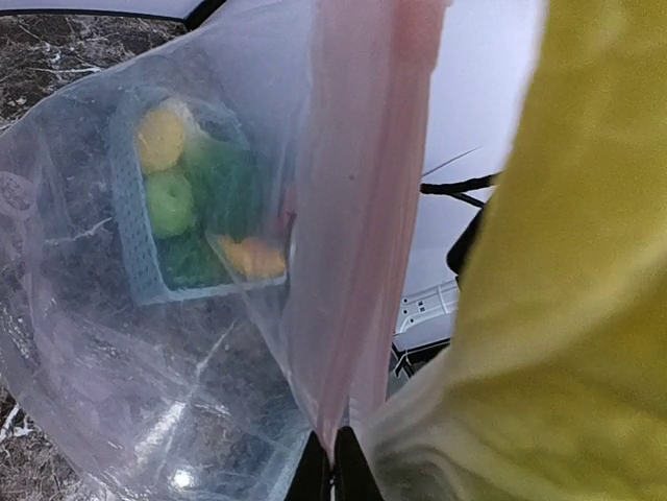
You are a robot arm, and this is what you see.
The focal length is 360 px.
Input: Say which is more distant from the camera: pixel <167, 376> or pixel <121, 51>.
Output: Pixel <121, 51>.
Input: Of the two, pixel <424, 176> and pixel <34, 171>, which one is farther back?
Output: Pixel <424, 176>.
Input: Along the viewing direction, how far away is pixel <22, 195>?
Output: 30.1 cm.
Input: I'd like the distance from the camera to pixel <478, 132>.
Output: 64.2 cm.
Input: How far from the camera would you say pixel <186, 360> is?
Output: 34.5 cm.
